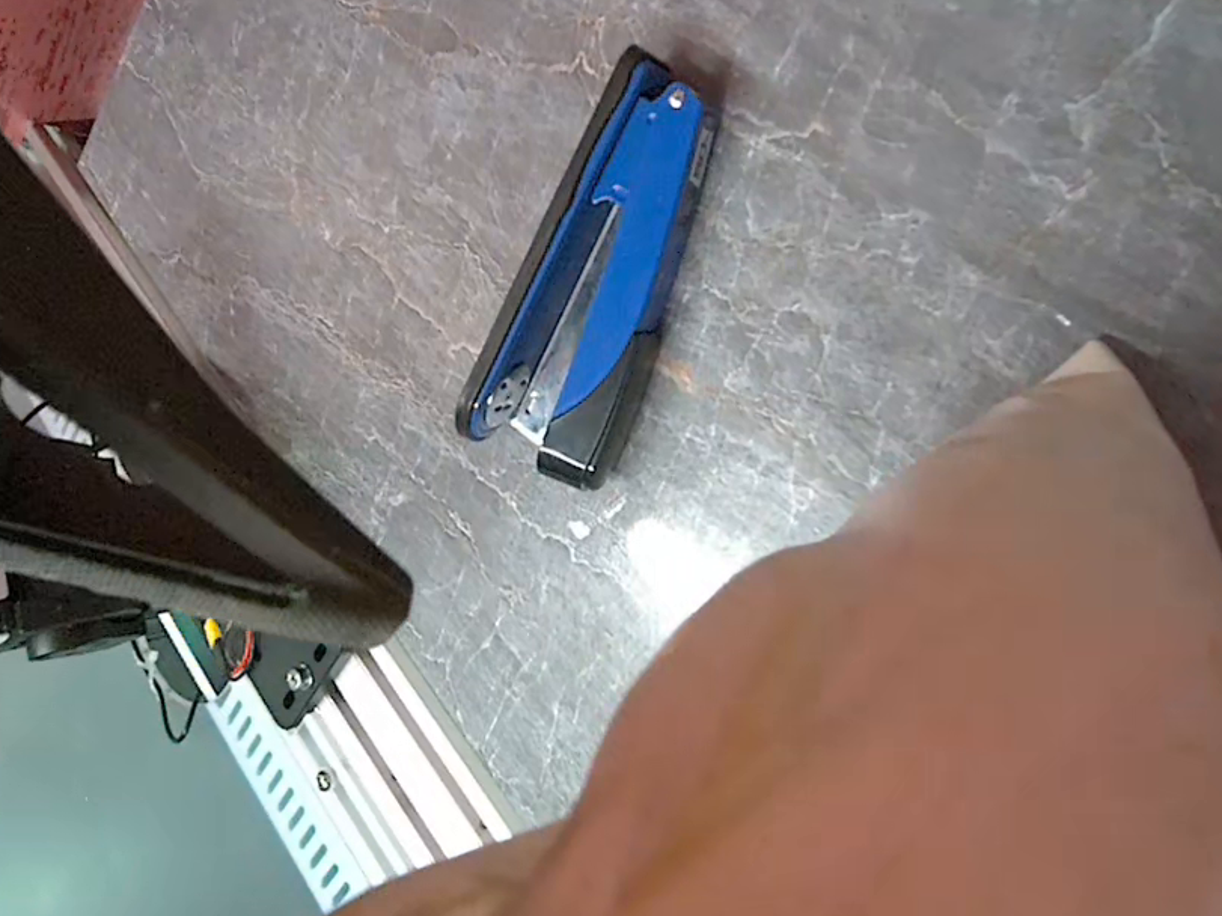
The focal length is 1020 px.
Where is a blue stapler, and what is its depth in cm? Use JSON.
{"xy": [577, 333], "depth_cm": 39.5}
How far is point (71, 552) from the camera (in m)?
0.14
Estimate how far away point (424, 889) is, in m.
0.10
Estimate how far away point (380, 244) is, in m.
0.49
